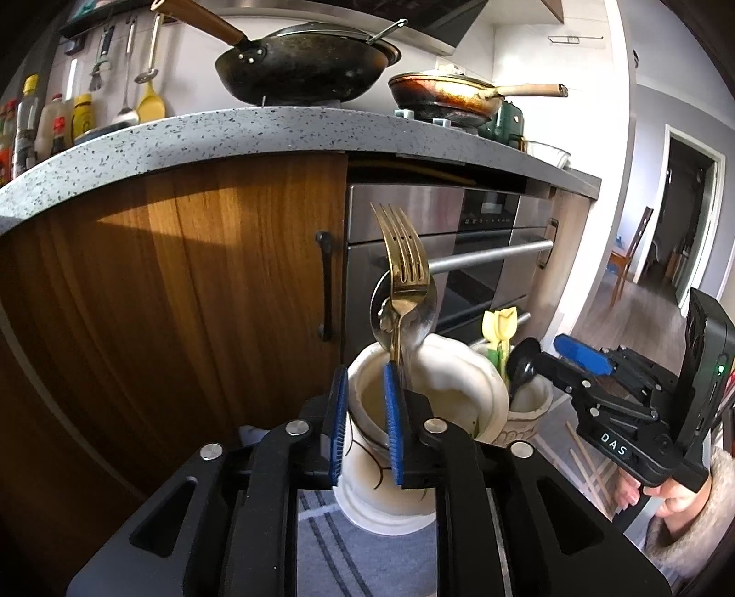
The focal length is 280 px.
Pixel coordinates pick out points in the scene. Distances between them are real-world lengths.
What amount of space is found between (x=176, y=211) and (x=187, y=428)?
0.31 metres

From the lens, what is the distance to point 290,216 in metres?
0.28

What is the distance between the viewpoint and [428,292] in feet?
0.48

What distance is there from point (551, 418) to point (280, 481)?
357 millimetres

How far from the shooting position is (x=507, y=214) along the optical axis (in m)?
0.50

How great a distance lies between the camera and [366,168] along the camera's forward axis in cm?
34.7

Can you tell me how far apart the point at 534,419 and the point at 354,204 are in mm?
285

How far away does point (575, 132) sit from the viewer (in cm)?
72.4

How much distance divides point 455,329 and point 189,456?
58.2cm

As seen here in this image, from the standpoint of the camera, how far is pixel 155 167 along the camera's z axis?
0.16 metres

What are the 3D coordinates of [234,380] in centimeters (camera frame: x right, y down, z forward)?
(-18.0, 10.5, 34.5)

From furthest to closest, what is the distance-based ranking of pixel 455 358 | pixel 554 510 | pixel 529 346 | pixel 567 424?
pixel 567 424
pixel 529 346
pixel 455 358
pixel 554 510

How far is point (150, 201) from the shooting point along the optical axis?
0.19 m

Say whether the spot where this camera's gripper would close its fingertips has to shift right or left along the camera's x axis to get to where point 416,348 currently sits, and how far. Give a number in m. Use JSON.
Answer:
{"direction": "right", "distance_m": 0.029}

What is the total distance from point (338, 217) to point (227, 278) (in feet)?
0.47

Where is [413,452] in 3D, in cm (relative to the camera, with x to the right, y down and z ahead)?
(1.3, 4.2, 7.1)

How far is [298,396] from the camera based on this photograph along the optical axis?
0.43 metres

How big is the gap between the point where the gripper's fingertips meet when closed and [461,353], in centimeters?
6.1

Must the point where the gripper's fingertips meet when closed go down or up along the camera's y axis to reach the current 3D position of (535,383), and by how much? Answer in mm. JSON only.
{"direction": "down", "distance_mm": 29}

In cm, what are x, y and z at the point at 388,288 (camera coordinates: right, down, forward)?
(1.1, -0.8, 14.3)

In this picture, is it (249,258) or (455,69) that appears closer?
(249,258)

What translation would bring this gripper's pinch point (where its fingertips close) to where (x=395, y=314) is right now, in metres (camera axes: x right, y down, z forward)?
(0.014, -0.029, 0.013)

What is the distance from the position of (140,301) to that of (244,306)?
0.12 m

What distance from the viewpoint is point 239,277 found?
285 mm

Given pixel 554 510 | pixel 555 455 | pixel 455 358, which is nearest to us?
pixel 554 510

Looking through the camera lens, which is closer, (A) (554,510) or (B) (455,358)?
(A) (554,510)

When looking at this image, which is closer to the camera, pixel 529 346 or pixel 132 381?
pixel 529 346
